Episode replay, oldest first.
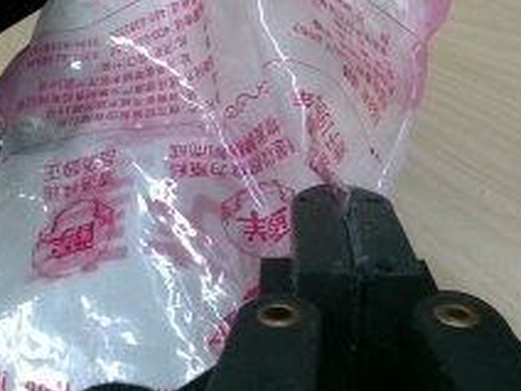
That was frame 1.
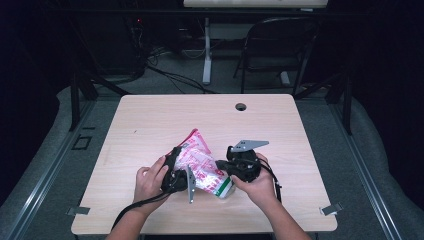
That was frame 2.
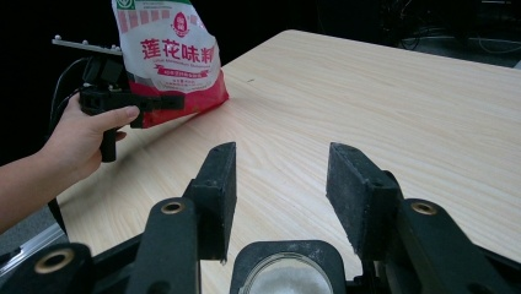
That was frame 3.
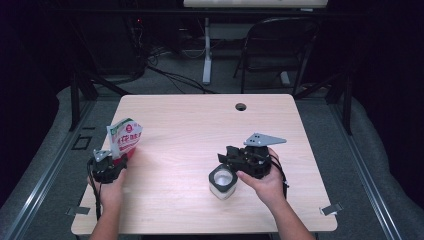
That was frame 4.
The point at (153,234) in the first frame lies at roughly 13.1 cm from the camera.
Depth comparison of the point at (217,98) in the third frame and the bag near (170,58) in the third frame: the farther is the point at (217,98) in the third frame.
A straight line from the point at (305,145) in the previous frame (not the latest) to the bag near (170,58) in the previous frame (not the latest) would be 21.7 cm long.
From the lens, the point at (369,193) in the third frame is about 7.1 cm away.
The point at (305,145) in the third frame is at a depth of 36.6 cm.
